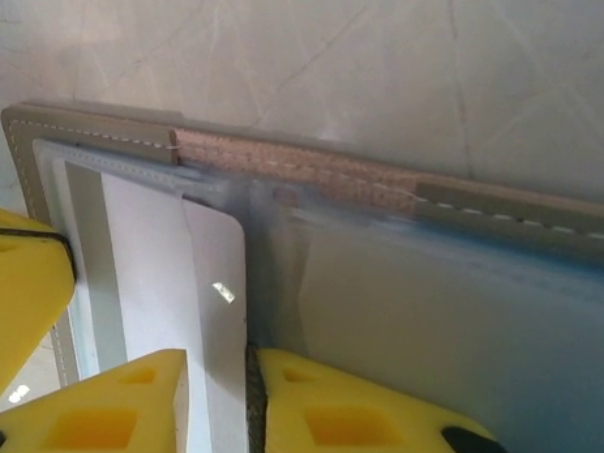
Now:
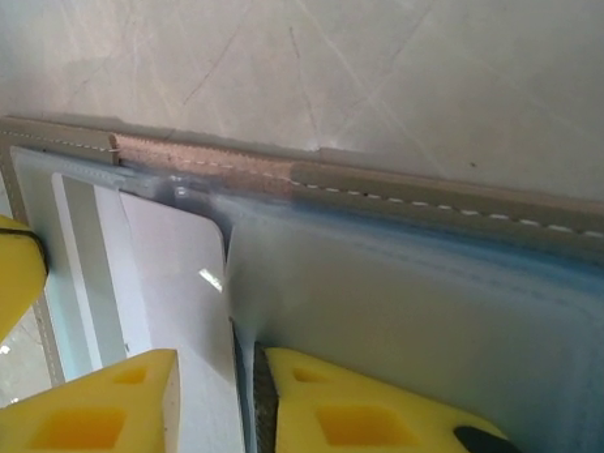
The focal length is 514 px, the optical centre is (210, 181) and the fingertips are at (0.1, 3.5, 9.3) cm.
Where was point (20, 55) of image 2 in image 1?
[50, 28]
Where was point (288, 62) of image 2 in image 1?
[440, 42]
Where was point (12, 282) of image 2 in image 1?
[40, 291]
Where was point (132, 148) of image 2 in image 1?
[198, 145]
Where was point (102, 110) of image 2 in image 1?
[159, 95]
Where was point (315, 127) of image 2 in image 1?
[464, 121]
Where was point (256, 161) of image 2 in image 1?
[368, 169]
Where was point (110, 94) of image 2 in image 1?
[172, 77]
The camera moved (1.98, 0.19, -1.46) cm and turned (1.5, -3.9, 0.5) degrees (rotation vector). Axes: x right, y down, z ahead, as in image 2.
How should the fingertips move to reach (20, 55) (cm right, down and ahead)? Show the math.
Match in image 1: (50, 28)
Lens distortion: small
Corrected for the turn = (50, 28) rotated by (-1.5, 3.9, -0.5) degrees = (87, 46)
Disparity in x = 87 - 20 = 67 px
Pixels from centre = 87 - 210 = -123 px
Depth = (focal length × move right - pixels from centre × move ahead) / disparity = (514 × 1.98 - (-123) × (-1.46)) / 67 = (1017.72 - 179.58) / 67 = 838.14 / 67 = 12.5 cm
Right of the camera = (x - centre x) × depth / focal length = (20 - 210) × 12.5 / 514 = -4.6 cm
Down from the camera = (y - centre y) × depth / focal length = (55 - 181) × 12.5 / 514 = -3.1 cm
From the fingertips = (right, down, depth) - fingertips = (-4.6, -3.1, 12.5) - (0.1, 3.5, 9.3) = (-4.7, -6.6, 3.2) cm
If I closed now, would that point be between the fingertips? no
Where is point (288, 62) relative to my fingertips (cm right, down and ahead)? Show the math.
Match in image 1: (440, 42)
Lens distortion: small
Corrected for the turn = (440, 42) rotated by (-1.5, 3.9, -0.5) degrees = (480, 50)
Disparity in x = 480 - 288 = 192 px
Pixels from centre = 480 - 210 = 270 px
Depth = (focal length × move right - pixels from centre × move ahead) / disparity = (514 × 1.98 - 270 × (-1.46)) / 192 = (1017.72 - (-394.2)) / 192 = 1411.92 / 192 = 7.4 cm
Right of the camera = (x - centre x) × depth / focal length = (288 - 210) × 7.4 / 514 = 1.1 cm
Down from the camera = (y - centre y) × depth / focal length = (62 - 181) × 7.4 / 514 = -1.7 cm
From the fingertips = (right, down, depth) - fingertips = (1.1, -1.7, 7.4) - (0.1, 3.5, 9.3) = (1.0, -5.2, -1.9) cm
If I closed now, would that point be between the fingertips? no
